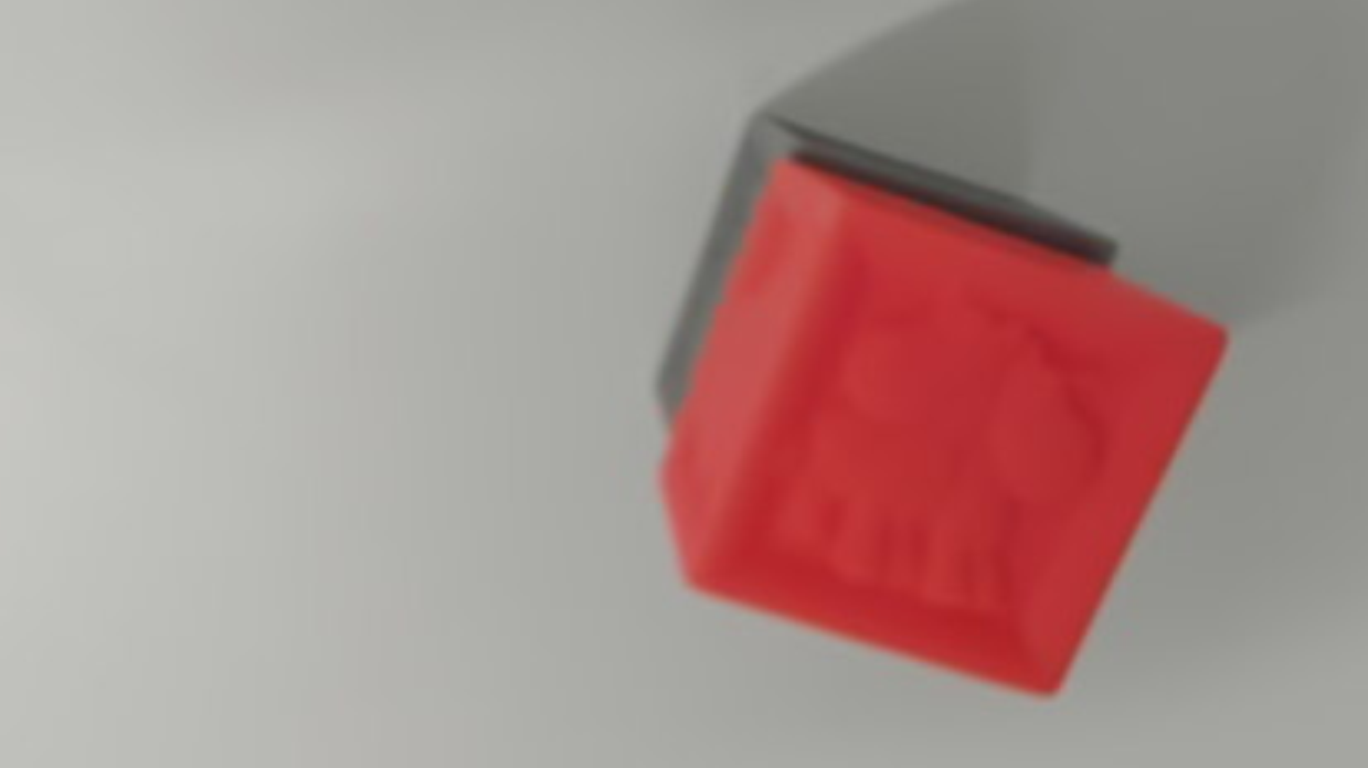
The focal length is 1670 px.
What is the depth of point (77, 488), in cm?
33.1
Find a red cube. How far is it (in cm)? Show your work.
Location: (935, 415)
Opposite edges: (861, 637), (1001, 234)
Span in the image = sqrt((1001 - 861)^2 + (637 - 234)^2) = 427 px
Actual span: about 5.6 cm
Distance from the camera = focal length * actual span / span in the image = 1670 * 5.6 / 427 = 21.9 cm
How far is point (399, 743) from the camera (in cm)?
34.8
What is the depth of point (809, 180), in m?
0.235
